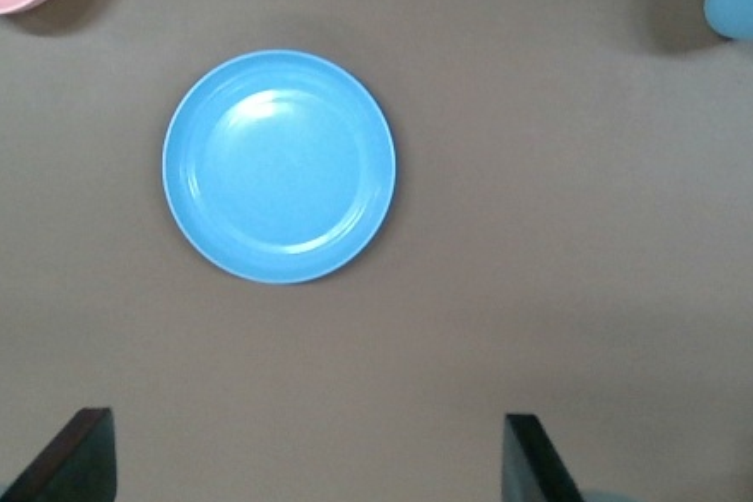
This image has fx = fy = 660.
The lateral move that lines the hand up with the blue plate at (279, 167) is 5 centimeters to the left.
The distance between the lens and the blue plate is 58 centimeters.
